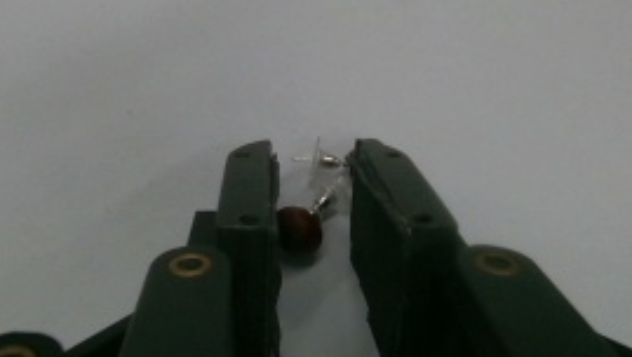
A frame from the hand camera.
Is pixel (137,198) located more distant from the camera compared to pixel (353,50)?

no

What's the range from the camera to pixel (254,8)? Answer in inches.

5.5 in

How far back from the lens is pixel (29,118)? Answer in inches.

4.6 in

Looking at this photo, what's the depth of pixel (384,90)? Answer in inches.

5.2 in

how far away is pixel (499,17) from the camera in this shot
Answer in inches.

5.8 in

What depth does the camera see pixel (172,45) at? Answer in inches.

5.2 in

